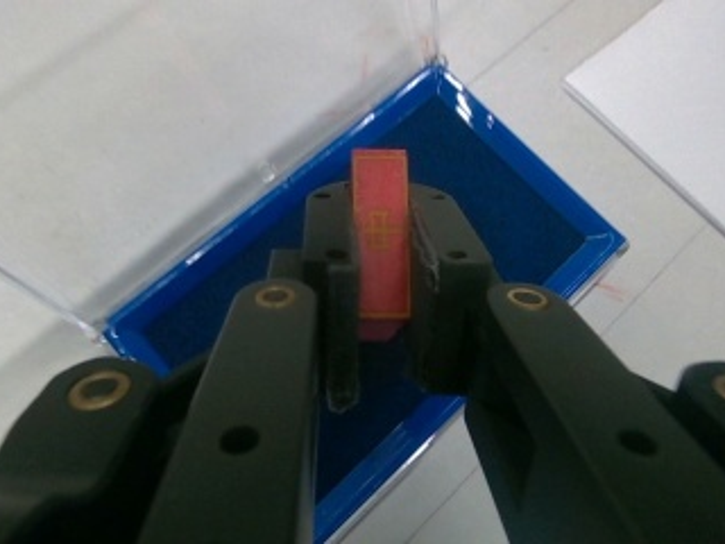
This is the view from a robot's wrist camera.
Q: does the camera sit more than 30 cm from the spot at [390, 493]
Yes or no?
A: no
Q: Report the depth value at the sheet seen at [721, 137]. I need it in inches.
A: 7.1 in
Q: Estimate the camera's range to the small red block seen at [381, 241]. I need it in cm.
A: 10.5 cm
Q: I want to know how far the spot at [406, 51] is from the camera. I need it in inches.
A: 7.1 in
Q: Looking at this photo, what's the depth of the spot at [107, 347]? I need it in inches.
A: 5.7 in
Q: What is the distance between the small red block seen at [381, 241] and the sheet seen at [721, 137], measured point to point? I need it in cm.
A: 15.0 cm
